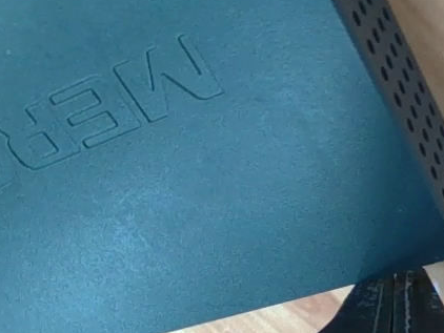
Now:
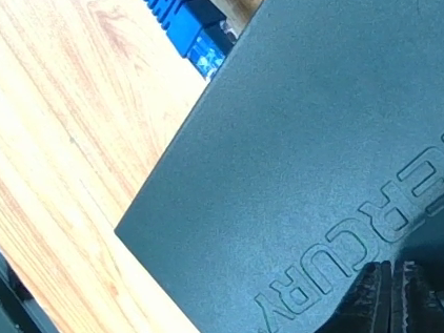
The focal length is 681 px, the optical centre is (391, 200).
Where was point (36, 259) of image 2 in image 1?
out of view
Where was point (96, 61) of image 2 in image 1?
out of view
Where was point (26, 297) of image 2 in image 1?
out of view
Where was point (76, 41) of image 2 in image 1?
out of view
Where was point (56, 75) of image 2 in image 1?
out of view
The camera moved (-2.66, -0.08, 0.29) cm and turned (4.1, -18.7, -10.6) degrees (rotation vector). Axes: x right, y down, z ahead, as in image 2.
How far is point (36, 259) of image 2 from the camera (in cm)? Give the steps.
Same point in image 1: out of view, so can't triangulate
Estimated depth ≈ 30.5 cm
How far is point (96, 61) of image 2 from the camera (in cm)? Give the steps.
Same point in image 1: out of view, so can't triangulate
Estimated depth ≈ 21.6 cm
